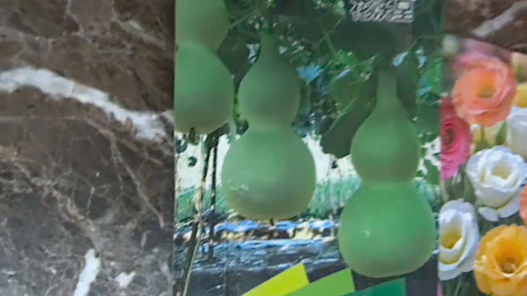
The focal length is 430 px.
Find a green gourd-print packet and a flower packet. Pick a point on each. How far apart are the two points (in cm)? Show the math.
Green gourd-print packet: pixel (309, 58), depth ≈ 18.1 cm
Flower packet: pixel (523, 108), depth ≈ 20.4 cm
Difference across the image ≈ 10.6 cm
Depth difference = 20.4 - 18.1 = 2.3 cm
Distance = sqrt(difference across the image^2 + depth difference^2) = sqrt(10.6^2 + 2.3^2) = 10.8 cm
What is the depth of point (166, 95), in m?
0.170
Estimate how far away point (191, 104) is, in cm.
17.1
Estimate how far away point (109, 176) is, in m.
0.166
